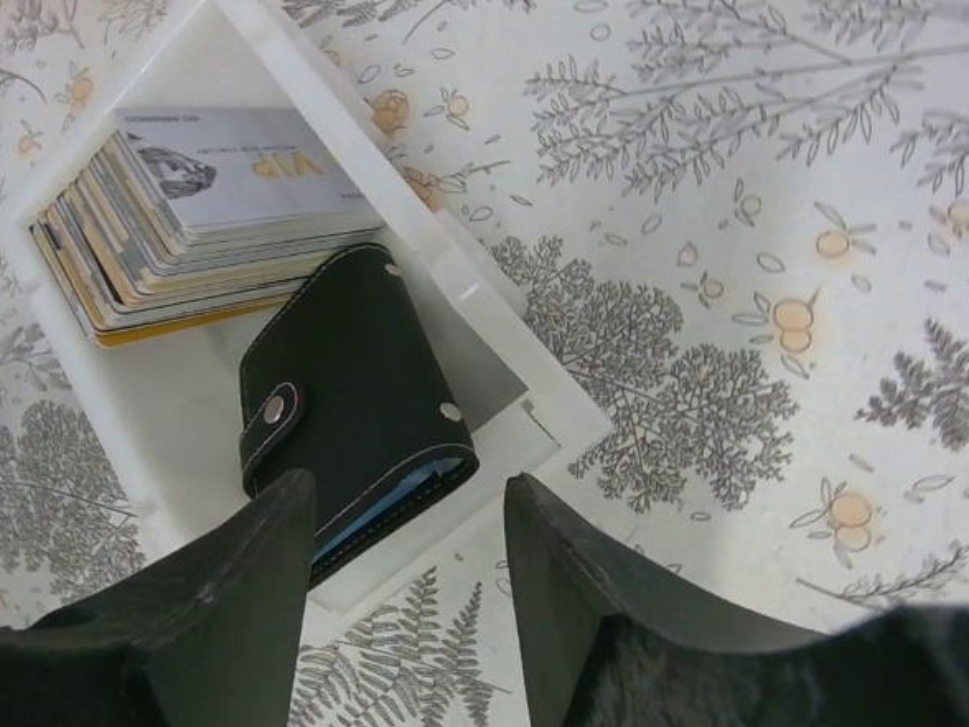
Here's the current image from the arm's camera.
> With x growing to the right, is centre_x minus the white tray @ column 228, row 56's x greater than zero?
yes
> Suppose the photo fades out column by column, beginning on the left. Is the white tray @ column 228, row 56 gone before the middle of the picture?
yes
